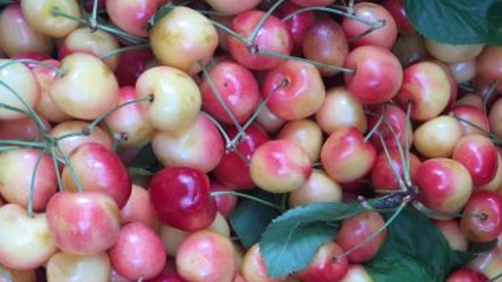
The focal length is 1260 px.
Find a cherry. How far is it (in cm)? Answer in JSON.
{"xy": [183, 197], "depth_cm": 44.2}
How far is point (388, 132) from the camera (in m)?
0.489
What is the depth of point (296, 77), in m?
0.470
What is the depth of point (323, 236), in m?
0.462
